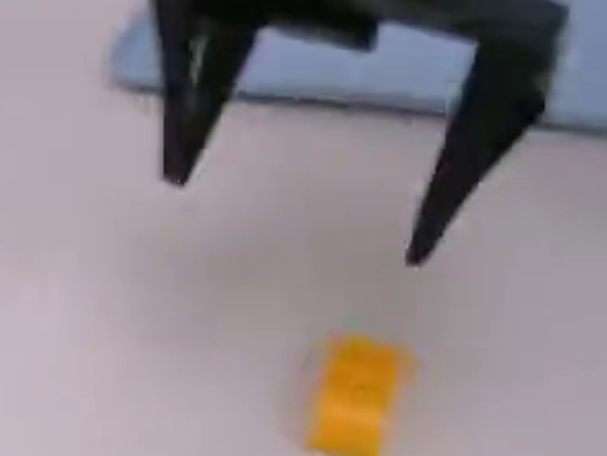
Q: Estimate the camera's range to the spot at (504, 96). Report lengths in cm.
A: 25.6
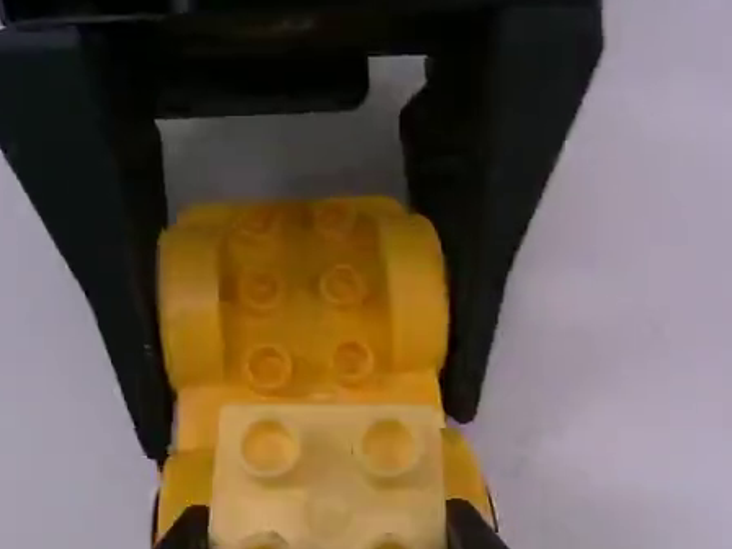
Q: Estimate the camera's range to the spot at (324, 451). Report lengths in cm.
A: 9.2
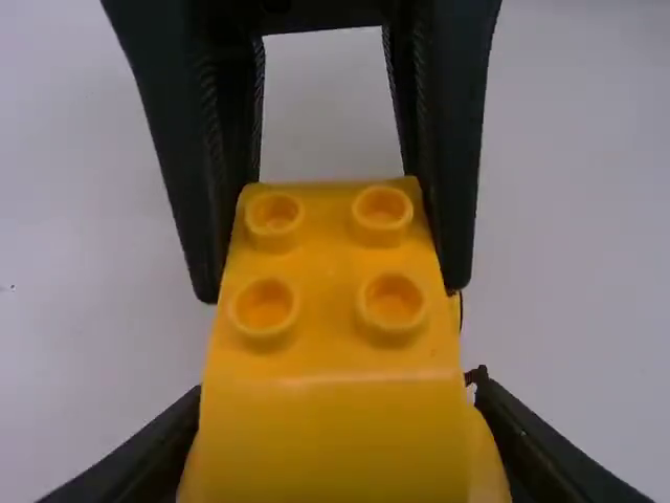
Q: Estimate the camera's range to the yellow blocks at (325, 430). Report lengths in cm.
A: 4.9
